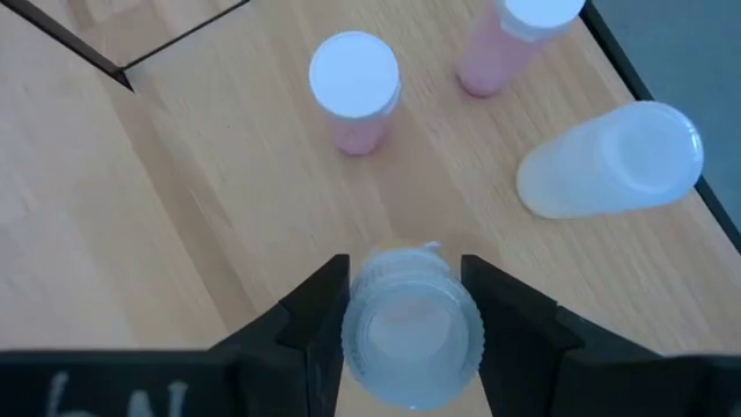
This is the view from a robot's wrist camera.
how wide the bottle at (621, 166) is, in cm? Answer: 3.0 cm
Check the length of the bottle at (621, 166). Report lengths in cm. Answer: 6.3 cm
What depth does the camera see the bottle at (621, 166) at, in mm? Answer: 111 mm
